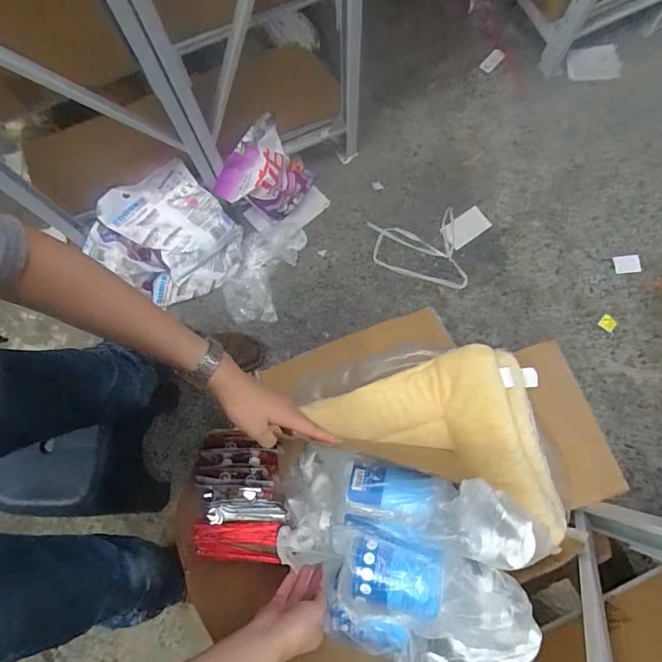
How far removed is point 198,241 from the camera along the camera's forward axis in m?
1.169

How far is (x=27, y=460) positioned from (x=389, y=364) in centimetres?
73.1

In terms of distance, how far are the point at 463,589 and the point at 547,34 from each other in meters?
1.496

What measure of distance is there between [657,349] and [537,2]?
42.77 inches

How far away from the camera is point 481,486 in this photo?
463 mm

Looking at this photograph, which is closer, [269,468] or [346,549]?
[346,549]

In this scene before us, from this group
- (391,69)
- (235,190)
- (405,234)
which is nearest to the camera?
(235,190)

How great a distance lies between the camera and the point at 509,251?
125.1 cm

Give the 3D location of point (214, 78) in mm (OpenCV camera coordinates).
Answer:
(-250, -542, 963)

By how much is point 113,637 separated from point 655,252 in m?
1.725

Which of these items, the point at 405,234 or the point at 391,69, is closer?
the point at 405,234

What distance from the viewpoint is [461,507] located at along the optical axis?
46.0 centimetres

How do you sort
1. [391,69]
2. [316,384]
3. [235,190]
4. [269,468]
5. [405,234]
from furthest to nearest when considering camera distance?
1. [391,69]
2. [405,234]
3. [235,190]
4. [316,384]
5. [269,468]

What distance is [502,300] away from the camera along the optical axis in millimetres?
1216

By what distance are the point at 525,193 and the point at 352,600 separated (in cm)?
116.6

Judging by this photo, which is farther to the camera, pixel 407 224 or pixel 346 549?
pixel 407 224

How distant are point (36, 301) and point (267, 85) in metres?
1.019

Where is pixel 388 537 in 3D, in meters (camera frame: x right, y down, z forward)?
(0.065, 0.233, 0.506)

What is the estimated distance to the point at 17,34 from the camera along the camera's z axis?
69.2 cm

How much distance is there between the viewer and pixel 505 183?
4.253 ft

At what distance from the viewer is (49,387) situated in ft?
2.101

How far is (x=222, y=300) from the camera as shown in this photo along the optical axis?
124.0 cm

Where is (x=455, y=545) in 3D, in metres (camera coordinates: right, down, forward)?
(0.131, 0.226, 0.473)
